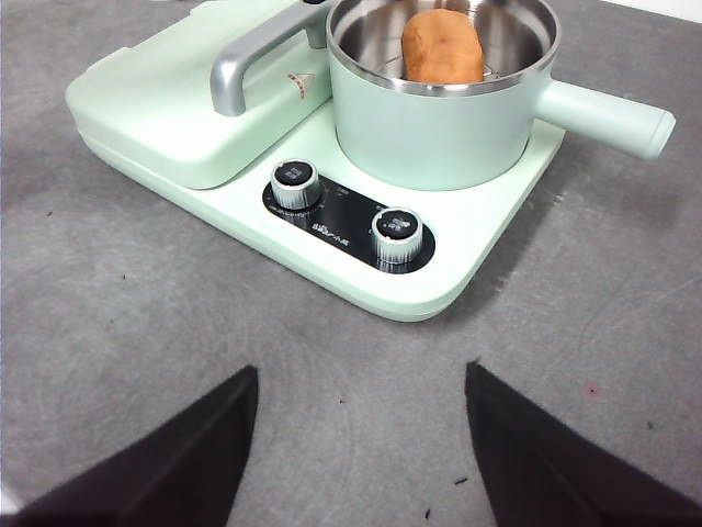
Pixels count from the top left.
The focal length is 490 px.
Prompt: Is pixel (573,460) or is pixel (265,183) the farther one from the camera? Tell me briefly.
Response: Of pixel (573,460) and pixel (265,183), the camera is farther from pixel (265,183).

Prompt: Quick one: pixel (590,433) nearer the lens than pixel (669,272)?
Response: Yes.

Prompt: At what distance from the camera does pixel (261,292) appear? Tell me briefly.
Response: Along the camera's viewing axis, pixel (261,292) is 14.7 inches out.

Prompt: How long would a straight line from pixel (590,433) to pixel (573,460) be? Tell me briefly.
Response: Pixel (573,460) lies at a distance from pixel (590,433) of about 10.3 inches.

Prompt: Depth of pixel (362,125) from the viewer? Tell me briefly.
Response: The camera sees pixel (362,125) at a depth of 13.4 inches.

